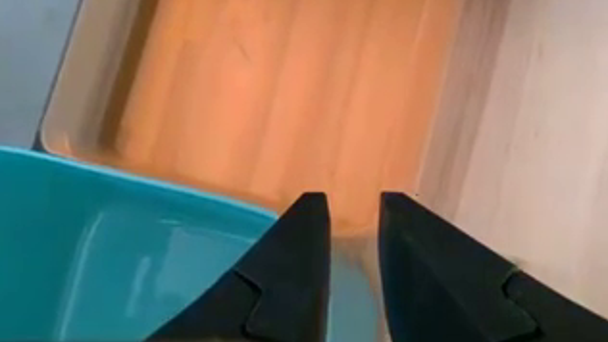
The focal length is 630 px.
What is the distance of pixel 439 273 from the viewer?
0.075m

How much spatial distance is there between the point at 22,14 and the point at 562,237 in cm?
191.8

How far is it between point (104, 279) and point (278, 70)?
0.201 meters

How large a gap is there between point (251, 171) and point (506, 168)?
0.168m

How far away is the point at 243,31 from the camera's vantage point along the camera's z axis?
453 millimetres

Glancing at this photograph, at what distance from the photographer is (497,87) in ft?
1.208

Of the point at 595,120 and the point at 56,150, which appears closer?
the point at 595,120

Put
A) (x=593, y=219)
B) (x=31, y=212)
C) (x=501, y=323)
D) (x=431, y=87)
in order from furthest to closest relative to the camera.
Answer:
(x=31, y=212) > (x=431, y=87) > (x=593, y=219) > (x=501, y=323)

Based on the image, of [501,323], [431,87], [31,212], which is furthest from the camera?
[31,212]

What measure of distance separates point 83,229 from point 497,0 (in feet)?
1.094

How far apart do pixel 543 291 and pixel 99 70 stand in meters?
0.442

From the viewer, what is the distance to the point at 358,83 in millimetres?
407

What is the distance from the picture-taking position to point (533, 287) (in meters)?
0.072

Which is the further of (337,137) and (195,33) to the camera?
(195,33)

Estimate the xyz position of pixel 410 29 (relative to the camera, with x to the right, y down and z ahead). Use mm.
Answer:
(69, -92, 398)

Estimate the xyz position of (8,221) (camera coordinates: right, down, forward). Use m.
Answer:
(-0.199, 0.034, 0.420)

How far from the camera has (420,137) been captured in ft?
1.252

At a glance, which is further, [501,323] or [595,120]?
[595,120]

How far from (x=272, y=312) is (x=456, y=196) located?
0.317 metres

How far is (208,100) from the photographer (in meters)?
0.455

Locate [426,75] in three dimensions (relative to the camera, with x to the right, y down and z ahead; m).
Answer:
(0.073, -0.057, 0.370)

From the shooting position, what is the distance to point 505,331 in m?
0.062

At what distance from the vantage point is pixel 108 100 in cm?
47.3
